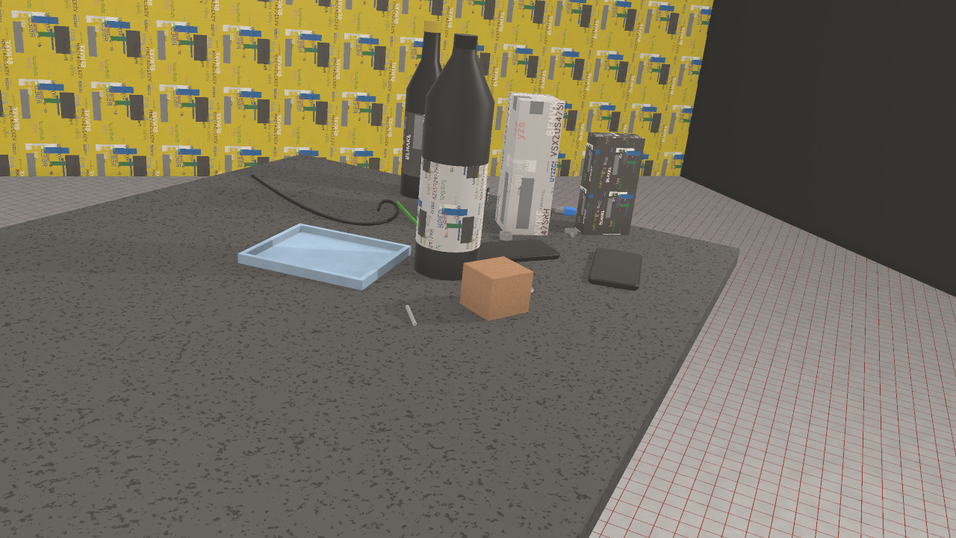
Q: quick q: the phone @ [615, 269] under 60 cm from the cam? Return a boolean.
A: False
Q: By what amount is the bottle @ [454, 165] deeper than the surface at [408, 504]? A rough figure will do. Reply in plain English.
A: By about 39 cm.
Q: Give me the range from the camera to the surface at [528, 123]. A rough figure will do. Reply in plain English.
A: 120 cm.
